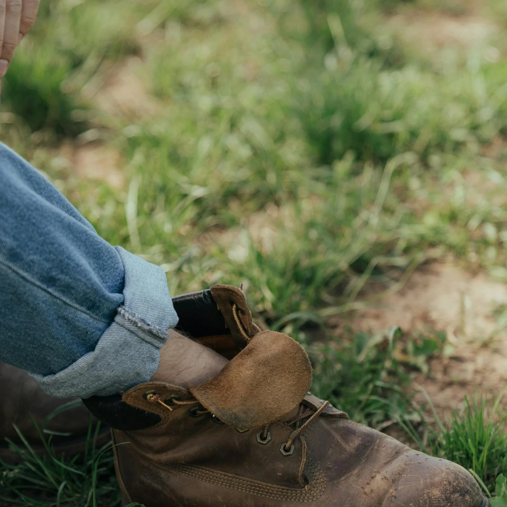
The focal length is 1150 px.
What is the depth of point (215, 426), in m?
0.910
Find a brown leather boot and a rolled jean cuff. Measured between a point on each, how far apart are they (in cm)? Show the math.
Brown leather boot: pixel (277, 457), depth ~ 90.9 cm
Rolled jean cuff: pixel (123, 338), depth ~ 83.4 cm
Difference in the image plane ~ 15.1 cm
Depth difference = 90.9 - 83.4 = 7.5 cm
Distance = sqrt(difference in the image plane**2 + depth difference**2) = sqrt(15.1**2 + 7.5**2) = 16.9 cm
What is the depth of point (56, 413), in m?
1.023
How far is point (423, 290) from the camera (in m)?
1.216
